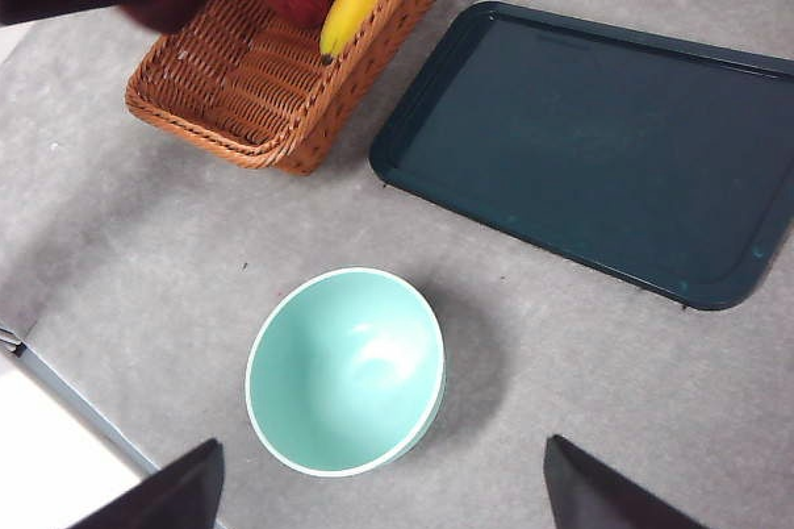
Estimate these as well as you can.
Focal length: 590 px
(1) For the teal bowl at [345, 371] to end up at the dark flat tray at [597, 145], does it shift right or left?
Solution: right
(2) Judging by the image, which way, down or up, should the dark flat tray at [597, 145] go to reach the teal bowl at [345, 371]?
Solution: down
